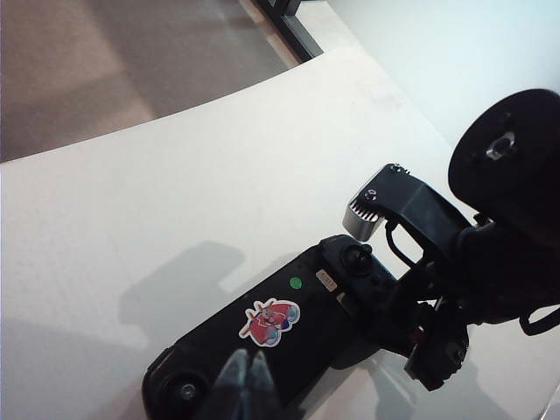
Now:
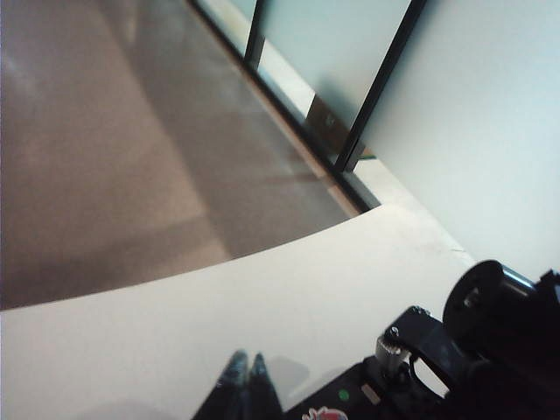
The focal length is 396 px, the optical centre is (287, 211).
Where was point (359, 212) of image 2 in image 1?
[301, 62]
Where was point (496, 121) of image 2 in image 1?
out of view
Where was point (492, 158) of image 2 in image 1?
out of view
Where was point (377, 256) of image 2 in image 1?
[331, 114]
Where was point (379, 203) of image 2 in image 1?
[324, 54]
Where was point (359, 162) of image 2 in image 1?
[302, 4]
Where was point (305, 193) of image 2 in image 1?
[241, 43]
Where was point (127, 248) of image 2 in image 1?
[30, 113]
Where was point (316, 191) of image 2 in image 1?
[253, 40]
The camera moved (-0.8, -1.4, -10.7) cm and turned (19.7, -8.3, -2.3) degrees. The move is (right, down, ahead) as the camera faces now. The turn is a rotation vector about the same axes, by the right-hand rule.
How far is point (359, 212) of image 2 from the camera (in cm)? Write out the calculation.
Match in image 1: (301, 62)
Lens distortion: small
With the camera's turn undone = (301, 62) rotated by (-19.7, 8.3, 2.3) degrees = (360, 205)
Shift in y = 205 - 212 = -7 px, too small to triangulate
Depth ≈ 200.7 cm
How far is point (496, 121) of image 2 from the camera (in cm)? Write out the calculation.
Match in image 1: out of view, so can't triangulate
Depth ≈ 129.9 cm
